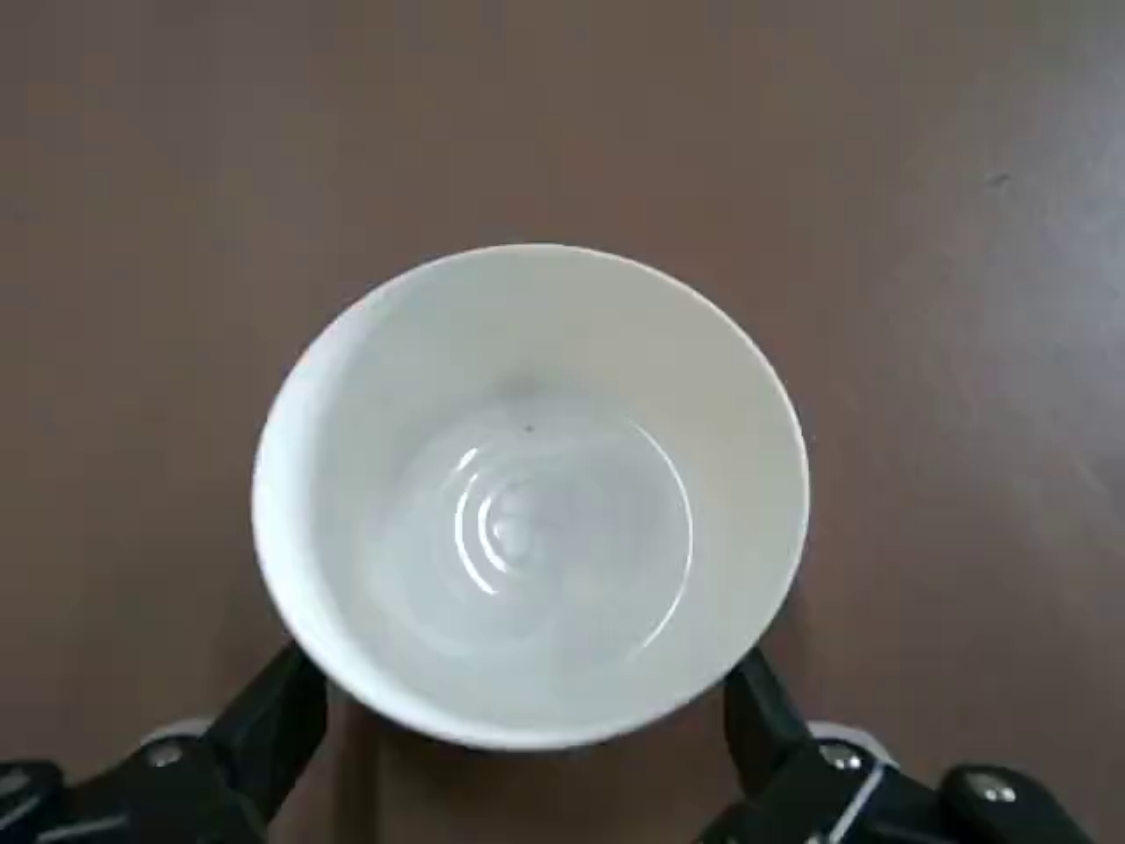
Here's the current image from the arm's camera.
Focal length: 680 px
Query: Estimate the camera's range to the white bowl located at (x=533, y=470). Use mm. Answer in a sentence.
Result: The depth of the white bowl located at (x=533, y=470) is 190 millimeters.
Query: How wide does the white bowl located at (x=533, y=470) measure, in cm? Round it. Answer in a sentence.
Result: The white bowl located at (x=533, y=470) is roughly 11 centimeters across.
